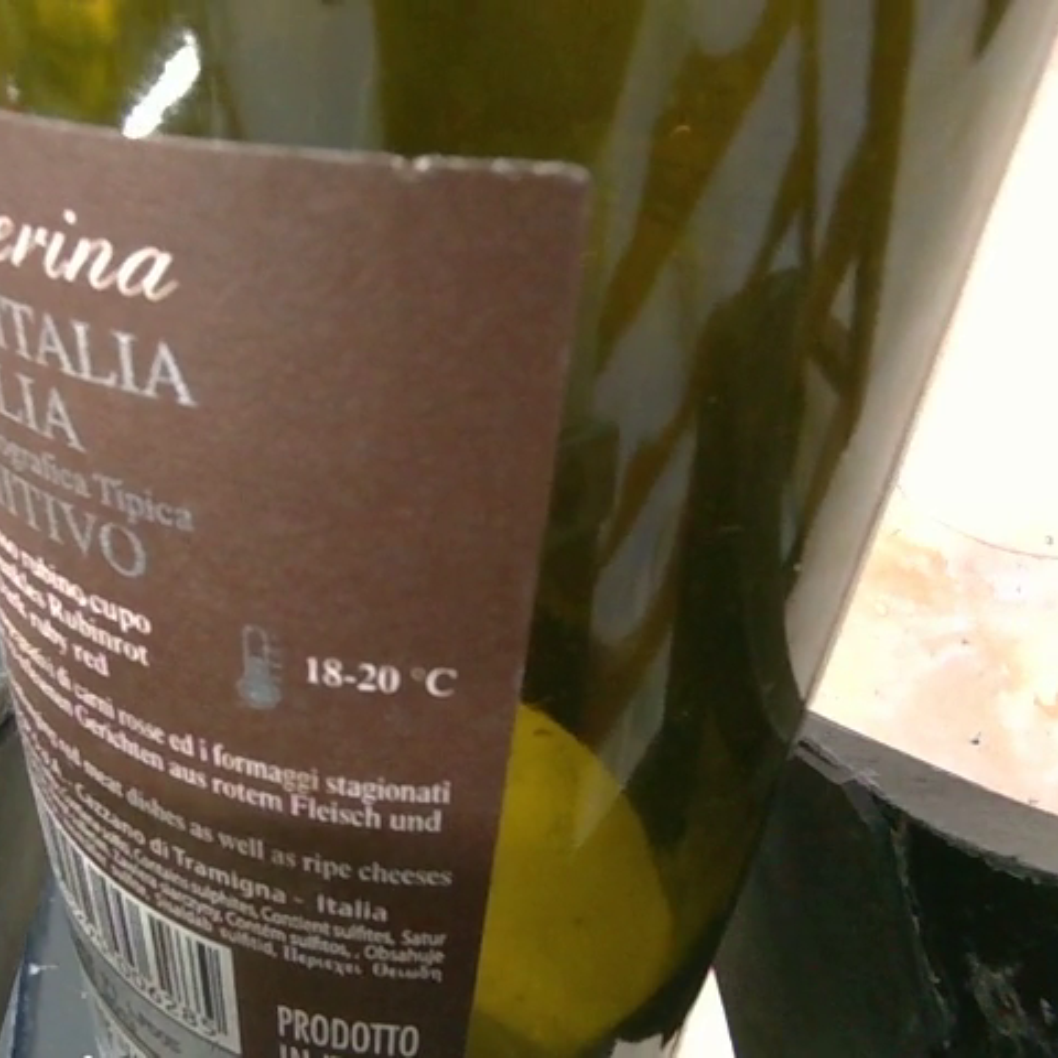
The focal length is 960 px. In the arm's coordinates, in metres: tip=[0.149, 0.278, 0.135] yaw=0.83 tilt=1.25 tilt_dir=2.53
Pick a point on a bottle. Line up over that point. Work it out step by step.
Bottle: at (437, 292)
Spot straight below the gripper: (535, 760)
Gap right in the picture ≈ 0.042 m, ignoring height (the point only appears left of the landing spot because of the viewpoint)
Gap up in the picture ≈ -0.005 m, ignoring height (the point only appears above the landing spot because of the viewpoint)
Picture right, in the arm's axes = (cos(yaw), sin(yaw)) = (cos(0.83), sin(0.83)) = (0.675, 0.738)
Picture up, in the arm's axes = (-sin(yaw), cos(yaw)) = (-0.738, 0.675)
Move = gap right × picture right + gap up × picture up = 0.042 × (0.675, 0.738) + (-0.005) × (-0.738, 0.675) = (0.032, 0.028) m
Target = tip + move = (0.149, 0.278) + (0.032, 0.028) = (0.181, 0.306) m
Length of the move = √(0.032² + 0.028²) = 0.043 m
Already lined up (within 0.02 m)? 0.043 ≥ 0.02, so no
